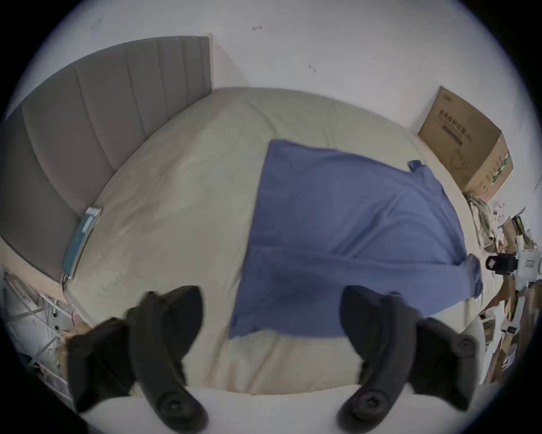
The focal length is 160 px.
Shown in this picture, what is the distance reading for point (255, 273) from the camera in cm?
19.4

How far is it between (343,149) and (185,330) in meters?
0.47

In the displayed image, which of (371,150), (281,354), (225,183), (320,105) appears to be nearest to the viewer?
(281,354)

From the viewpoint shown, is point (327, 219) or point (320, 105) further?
point (320, 105)

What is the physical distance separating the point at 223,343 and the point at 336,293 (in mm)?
153

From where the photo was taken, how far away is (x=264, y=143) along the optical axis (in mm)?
355

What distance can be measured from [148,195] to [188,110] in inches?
18.80

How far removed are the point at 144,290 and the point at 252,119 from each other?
0.50 meters

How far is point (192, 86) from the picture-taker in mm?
514

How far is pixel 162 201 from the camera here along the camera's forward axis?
24.1 centimetres

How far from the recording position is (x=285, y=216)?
245 mm

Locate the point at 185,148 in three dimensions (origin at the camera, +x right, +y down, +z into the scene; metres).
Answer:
(-0.210, -0.169, 0.333)

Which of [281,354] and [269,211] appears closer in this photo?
[281,354]

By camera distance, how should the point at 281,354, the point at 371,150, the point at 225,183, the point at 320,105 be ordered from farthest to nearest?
1. the point at 320,105
2. the point at 371,150
3. the point at 225,183
4. the point at 281,354

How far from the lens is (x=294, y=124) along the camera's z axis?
1.422ft

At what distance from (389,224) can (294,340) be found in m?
0.26

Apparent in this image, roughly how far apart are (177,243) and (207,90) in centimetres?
88.2

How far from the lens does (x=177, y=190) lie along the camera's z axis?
0.845ft

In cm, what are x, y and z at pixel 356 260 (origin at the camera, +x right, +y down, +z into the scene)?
(12.7, 6.4, 21.3)

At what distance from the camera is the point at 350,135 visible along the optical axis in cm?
44.3

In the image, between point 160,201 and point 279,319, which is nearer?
point 279,319

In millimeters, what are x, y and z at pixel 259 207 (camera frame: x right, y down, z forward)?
(-18, -16, 251)

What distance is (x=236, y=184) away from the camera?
27.4 cm
